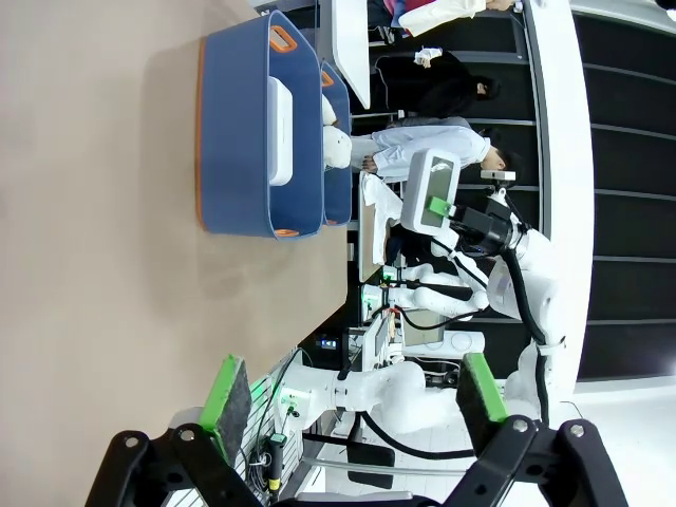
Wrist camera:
<question>Order the spot at pixel (x=279, y=227) and the spot at pixel (x=528, y=447) by distance to the camera: which is closest?</question>
<answer>The spot at pixel (x=528, y=447).</answer>
<question>Quick one: how much further out is the spot at pixel (x=576, y=68) than the basket at (x=248, y=157)?</question>
<answer>It's 3.34 m farther away.</answer>
<question>How far from the camera would you say the spot at pixel (x=557, y=236) is?</question>
<answer>4.05 m from the camera.</answer>
<question>how about the spot at pixel (x=48, y=163), is it farther than 0.1 m from the camera
Reply YES or NO.</question>
<answer>YES.</answer>
<question>How far does the spot at pixel (x=656, y=386) lie from the point of view of this shot?</question>
<answer>Estimated at 3.69 m.</answer>
<question>I want to know how far the spot at pixel (x=379, y=48) is from the camera.</question>
<answer>It's 4.46 m away.</answer>
